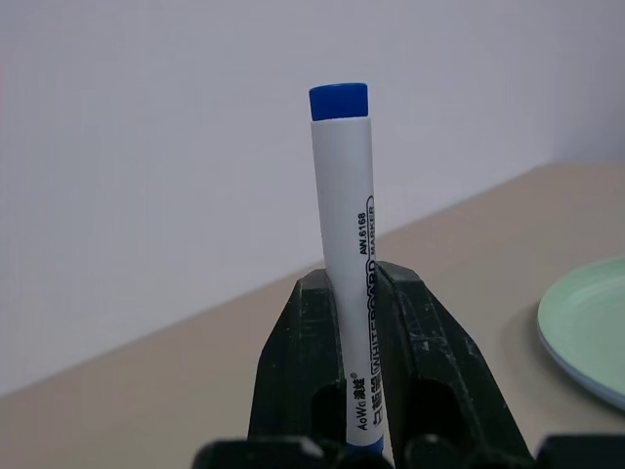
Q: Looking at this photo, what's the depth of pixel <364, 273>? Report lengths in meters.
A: 0.094 meters.
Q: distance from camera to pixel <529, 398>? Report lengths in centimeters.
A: 28.7 centimeters.
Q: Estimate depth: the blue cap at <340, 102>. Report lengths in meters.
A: 0.084 meters.
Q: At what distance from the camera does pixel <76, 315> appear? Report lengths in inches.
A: 20.9 inches.
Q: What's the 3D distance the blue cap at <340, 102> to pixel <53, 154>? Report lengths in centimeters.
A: 52.7 centimeters.
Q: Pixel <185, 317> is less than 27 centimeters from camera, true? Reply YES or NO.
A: NO.
